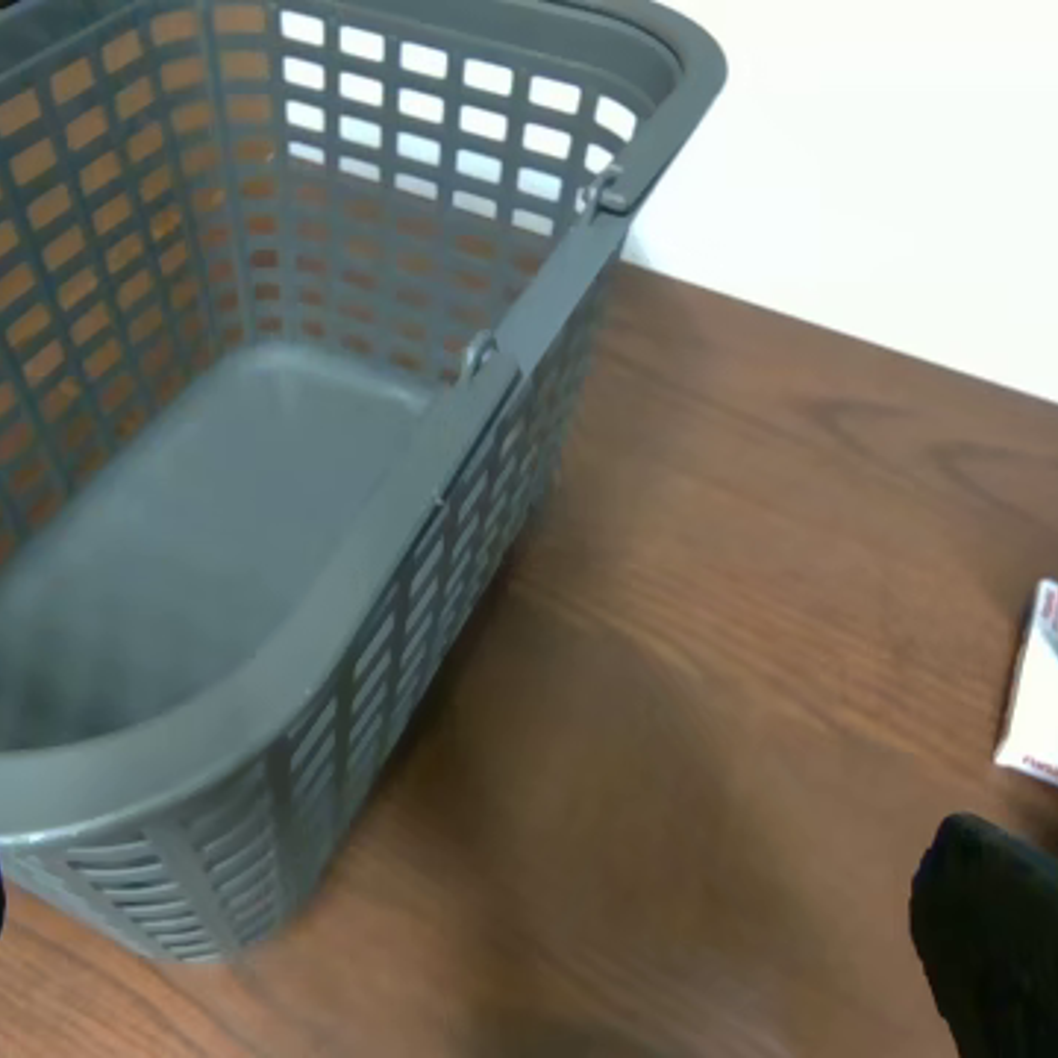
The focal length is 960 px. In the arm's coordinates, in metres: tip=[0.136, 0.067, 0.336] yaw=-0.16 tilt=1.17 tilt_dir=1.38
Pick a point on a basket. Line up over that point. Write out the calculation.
Basket: at (48, 342)
Going straight down, the gripper lands: below the picture
Offset right in the picture ≈ -0.190 m
Offset up in the picture ≈ 0.346 m
Picture right, in the arm's axes = (cos(yaw), sin(yaw)) = (cos(-0.16), sin(-0.16)) = (0.987, -0.159)
Picture up, in the arm's axes = (-sin(yaw), cos(yaw)) = (0.159, 0.987)
Move = offset right × picture right + offset up × picture up = -0.190 × (0.987, -0.159) + 0.346 × (0.159, 0.987) = (-0.133, 0.372) m
Goal = tip + move = (0.136, 0.067) + (-0.133, 0.372) = (0.003, 0.439) m
Length of the move = √((-0.133)² + 0.372²) = 0.395 m
Lined up to begin with (within 0.02 m)? 0.395 ≥ 0.02, so no
